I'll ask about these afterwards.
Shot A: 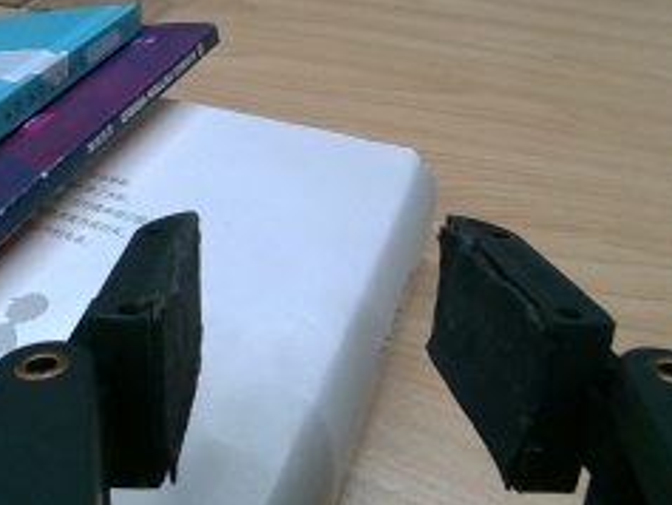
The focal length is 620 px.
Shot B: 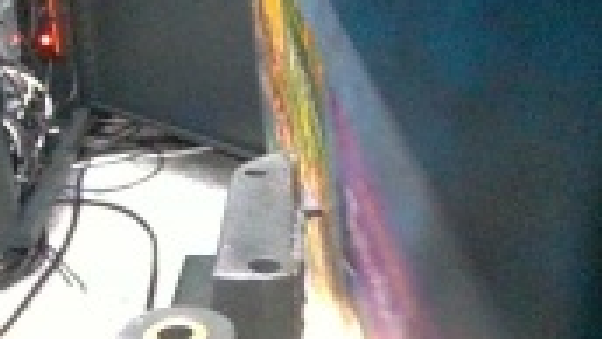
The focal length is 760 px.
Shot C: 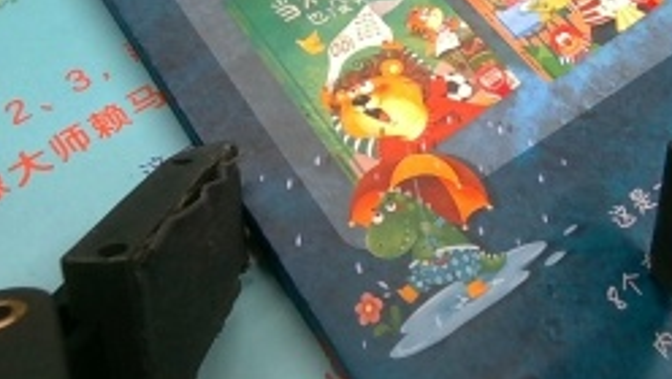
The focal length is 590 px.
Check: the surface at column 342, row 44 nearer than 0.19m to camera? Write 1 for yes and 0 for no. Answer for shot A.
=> 0
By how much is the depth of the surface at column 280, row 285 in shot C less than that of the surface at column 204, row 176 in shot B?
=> 1.784m.
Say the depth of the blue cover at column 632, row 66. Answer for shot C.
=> 0.107m.
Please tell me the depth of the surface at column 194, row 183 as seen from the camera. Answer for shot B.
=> 1.849m.
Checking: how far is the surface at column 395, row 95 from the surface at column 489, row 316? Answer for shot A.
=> 0.228m.
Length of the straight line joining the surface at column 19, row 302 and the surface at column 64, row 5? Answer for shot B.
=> 0.727m.
